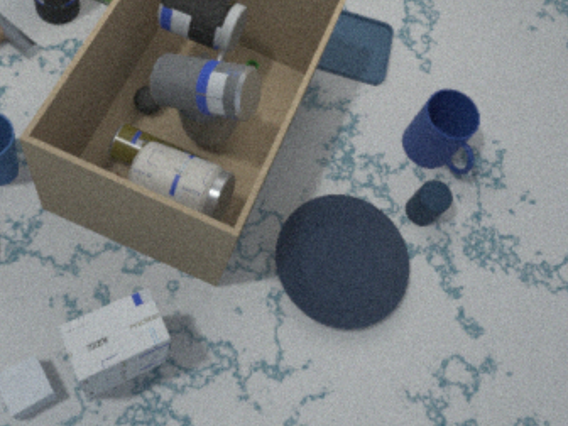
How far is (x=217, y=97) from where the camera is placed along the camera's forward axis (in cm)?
81.0

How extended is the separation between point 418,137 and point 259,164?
241 mm

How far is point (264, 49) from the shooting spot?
110.3 cm

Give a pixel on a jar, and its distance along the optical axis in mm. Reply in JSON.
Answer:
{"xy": [183, 180], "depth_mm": 830}

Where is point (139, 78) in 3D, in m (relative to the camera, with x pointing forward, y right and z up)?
(1.063, -0.219, 0.204)

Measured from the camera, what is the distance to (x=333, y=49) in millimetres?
1148

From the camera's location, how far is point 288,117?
2.754ft

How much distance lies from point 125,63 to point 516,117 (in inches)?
25.22

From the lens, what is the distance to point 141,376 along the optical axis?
0.92 m

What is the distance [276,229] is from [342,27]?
1.239 ft

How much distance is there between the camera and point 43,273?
37.11 inches

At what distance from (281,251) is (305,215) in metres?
0.07

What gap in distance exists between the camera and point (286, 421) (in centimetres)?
93.8

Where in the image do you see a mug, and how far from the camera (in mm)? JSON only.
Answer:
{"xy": [450, 120], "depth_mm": 1103}

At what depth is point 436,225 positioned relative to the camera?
1.07 m

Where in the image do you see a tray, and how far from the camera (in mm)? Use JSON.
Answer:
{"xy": [359, 49], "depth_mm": 1157}

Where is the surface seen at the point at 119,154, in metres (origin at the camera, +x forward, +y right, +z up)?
(0.974, -0.227, 0.081)

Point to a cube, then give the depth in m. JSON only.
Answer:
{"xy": [24, 387], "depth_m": 0.846}
